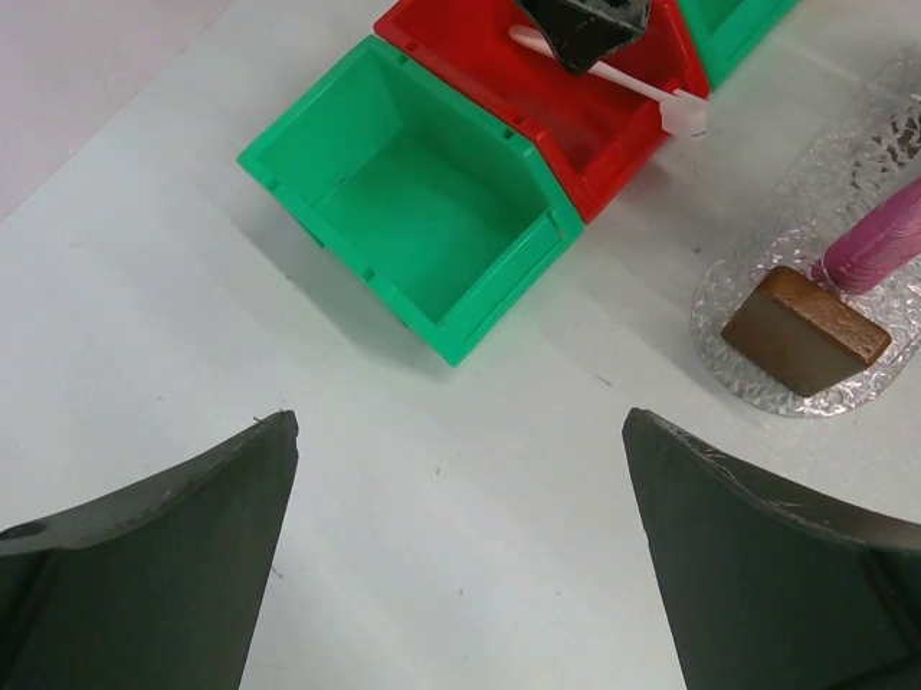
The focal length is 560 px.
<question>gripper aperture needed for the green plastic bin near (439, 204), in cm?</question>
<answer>I'd say 12 centimeters.</answer>
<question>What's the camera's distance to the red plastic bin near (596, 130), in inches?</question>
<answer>16 inches.</answer>
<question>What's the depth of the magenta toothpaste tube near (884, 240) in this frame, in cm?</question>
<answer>About 23 centimeters from the camera.</answer>
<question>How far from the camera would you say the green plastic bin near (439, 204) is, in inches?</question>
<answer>Close to 16 inches.</answer>
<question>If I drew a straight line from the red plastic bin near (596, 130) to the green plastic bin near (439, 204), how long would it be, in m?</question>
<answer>Approximately 0.12 meters.</answer>
